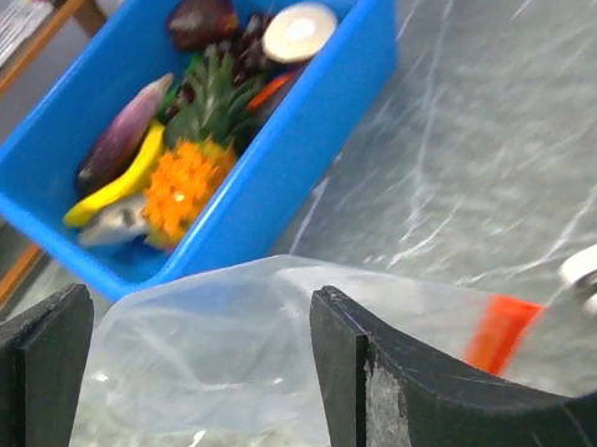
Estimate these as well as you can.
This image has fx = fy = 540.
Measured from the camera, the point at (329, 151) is 51 centimeters away.
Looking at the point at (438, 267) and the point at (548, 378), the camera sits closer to the point at (548, 378).
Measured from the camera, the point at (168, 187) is 44 centimeters away.
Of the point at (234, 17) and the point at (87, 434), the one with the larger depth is the point at (234, 17).
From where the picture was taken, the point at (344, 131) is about 52 centimeters away.
